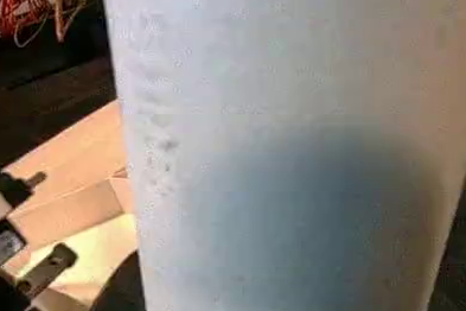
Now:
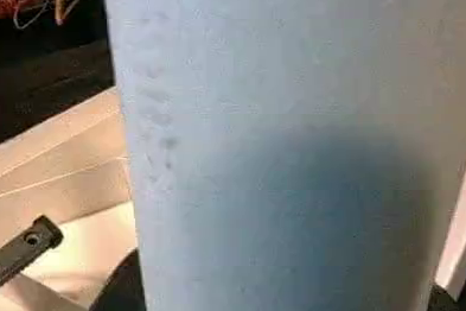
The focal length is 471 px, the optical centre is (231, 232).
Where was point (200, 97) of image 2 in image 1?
moved
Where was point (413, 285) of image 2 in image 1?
on the gripper
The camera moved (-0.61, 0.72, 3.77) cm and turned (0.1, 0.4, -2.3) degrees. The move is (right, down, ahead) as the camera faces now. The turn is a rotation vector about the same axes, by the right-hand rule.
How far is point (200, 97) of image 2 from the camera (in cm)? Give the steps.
Match in image 1: it moved, so can't triangulate
Estimated depth ≈ 4.6 cm
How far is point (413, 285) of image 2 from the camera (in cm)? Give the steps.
Match in image 1: it moves with the camera, so can't triangulate
Estimated depth ≈ 5.8 cm
